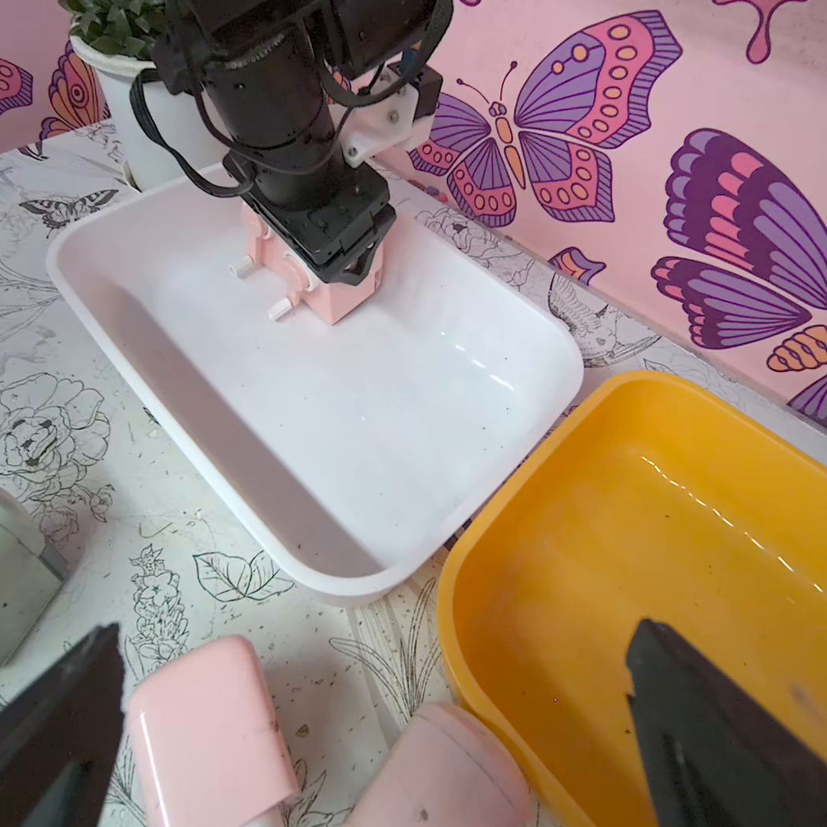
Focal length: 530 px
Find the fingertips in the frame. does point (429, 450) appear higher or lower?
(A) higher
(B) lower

(A)

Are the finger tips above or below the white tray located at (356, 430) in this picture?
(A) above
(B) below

(B)

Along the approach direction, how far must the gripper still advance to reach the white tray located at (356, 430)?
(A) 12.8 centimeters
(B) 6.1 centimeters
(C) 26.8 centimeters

(C)

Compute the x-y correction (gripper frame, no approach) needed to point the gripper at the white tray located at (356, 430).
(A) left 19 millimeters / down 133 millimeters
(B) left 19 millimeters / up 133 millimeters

(A)

